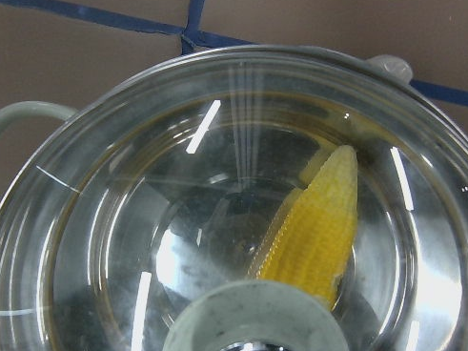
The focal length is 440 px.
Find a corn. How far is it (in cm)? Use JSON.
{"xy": [303, 253], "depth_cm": 23.7}
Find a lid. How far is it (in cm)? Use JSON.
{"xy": [142, 208], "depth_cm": 24.1}
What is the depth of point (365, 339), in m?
0.263
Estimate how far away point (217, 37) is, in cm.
31.0
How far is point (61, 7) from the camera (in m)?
0.311
